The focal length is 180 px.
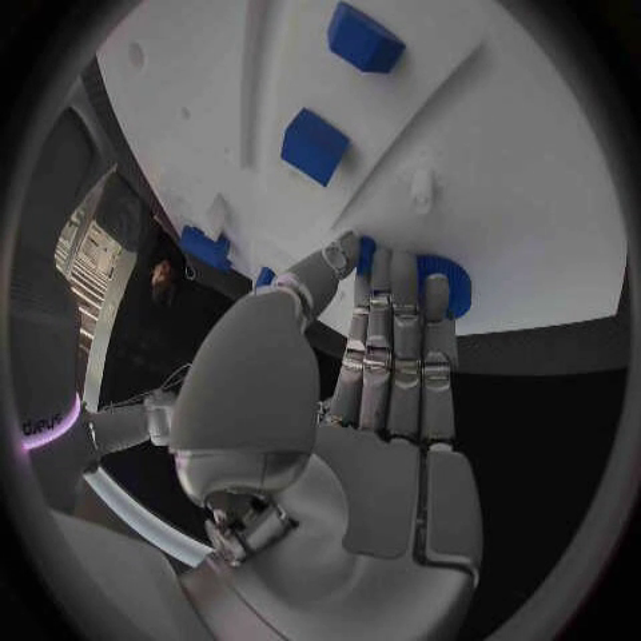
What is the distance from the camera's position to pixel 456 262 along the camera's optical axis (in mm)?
98

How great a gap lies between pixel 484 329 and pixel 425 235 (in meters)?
0.111

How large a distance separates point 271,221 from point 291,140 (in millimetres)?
94

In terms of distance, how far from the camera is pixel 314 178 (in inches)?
2.50

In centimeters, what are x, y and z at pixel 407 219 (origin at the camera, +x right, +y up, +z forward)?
(4.8, 4.7, 9.2)

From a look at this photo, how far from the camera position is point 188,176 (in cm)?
10.9

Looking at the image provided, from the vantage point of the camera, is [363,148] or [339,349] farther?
[339,349]

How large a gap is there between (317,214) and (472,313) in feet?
0.471

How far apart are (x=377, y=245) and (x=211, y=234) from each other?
0.173 m

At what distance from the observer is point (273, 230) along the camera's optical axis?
148 mm

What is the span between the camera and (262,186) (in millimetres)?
109

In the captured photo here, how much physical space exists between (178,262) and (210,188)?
1480 mm

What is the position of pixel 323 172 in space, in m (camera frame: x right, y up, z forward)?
(0.000, 0.045, 0.060)

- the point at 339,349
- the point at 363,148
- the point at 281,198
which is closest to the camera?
the point at 363,148

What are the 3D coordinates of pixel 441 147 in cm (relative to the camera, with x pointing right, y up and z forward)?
(4.8, 5.8, 5.3)

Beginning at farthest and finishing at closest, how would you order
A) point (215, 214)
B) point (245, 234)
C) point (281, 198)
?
point (245, 234)
point (215, 214)
point (281, 198)

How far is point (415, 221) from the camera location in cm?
9.0

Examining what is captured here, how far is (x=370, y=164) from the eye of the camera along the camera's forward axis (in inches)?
2.61

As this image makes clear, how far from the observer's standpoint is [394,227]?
101 mm

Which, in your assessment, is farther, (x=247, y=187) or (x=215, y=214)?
(x=215, y=214)

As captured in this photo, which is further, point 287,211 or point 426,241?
point 287,211

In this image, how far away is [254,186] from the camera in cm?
11.3

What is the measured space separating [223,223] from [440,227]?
0.655 feet
